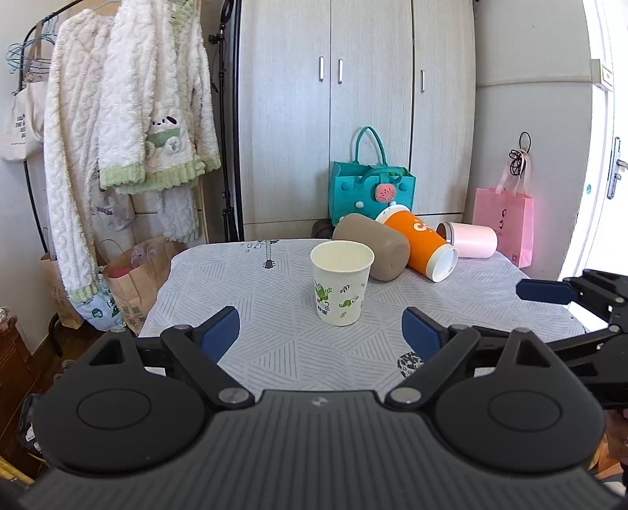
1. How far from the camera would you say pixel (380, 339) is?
approx. 12.0 inches
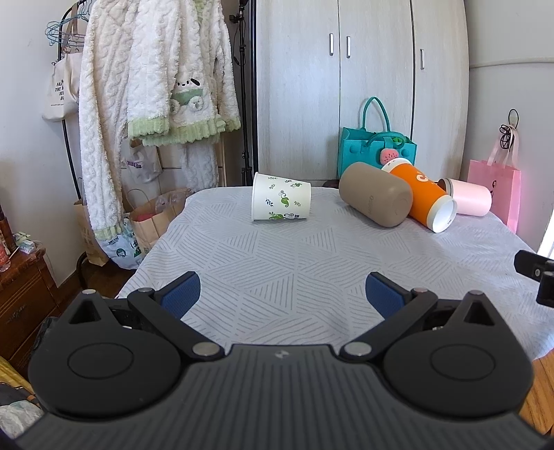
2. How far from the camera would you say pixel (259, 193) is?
approx. 13.6 inches
